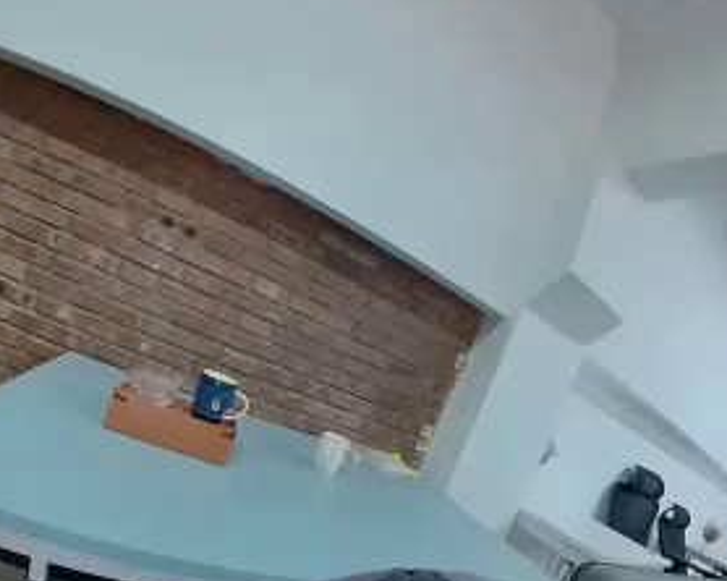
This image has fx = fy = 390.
The picture puts pixel (516, 40) at a depth of 4.7ft.
The picture puts pixel (275, 132) at a depth of 3.6ft.
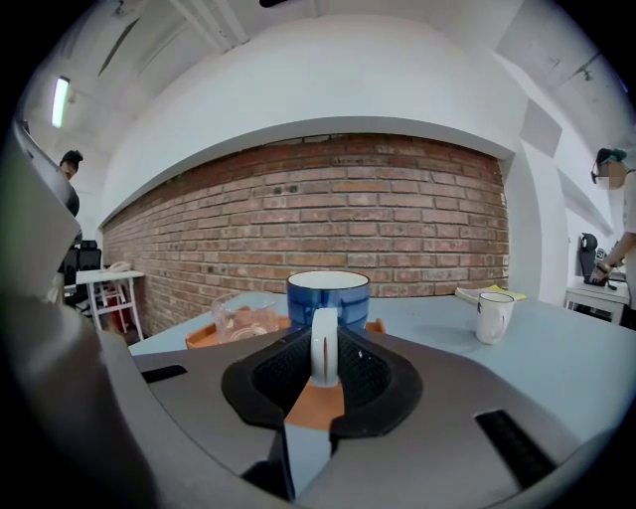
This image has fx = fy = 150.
The picture puts pixel (223, 294) at a depth of 2.1ft.
The picture puts pixel (209, 172) at a depth of 2.2ft.
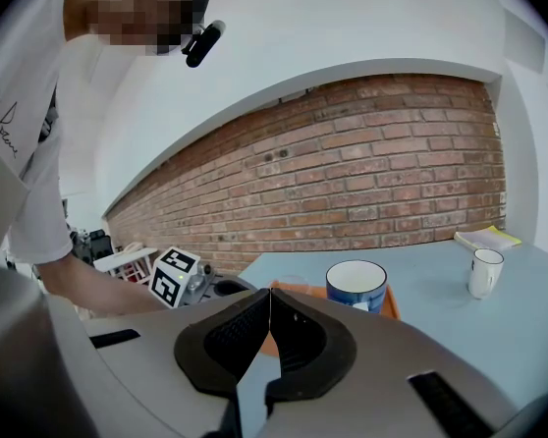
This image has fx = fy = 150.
The picture puts pixel (229, 208) at a depth of 2.5ft.
The picture puts pixel (167, 196) at a depth of 3.2ft.
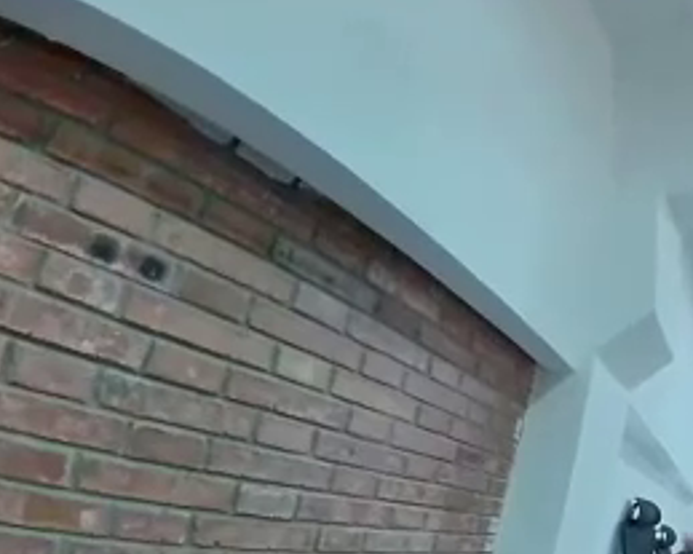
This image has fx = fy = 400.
The picture puts pixel (204, 357) at a depth of 1.9ft.
The picture puts pixel (343, 491) at a depth of 2.2ft.
